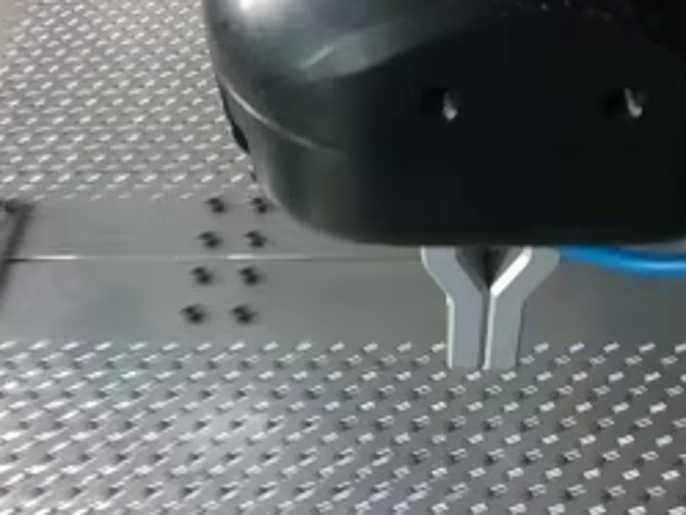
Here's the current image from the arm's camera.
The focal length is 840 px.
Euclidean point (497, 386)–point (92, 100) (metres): 0.388
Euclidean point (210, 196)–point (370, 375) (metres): 0.184
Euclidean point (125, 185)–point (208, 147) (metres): 0.063
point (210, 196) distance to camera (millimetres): 583
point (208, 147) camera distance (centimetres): 61.6
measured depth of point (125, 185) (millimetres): 599
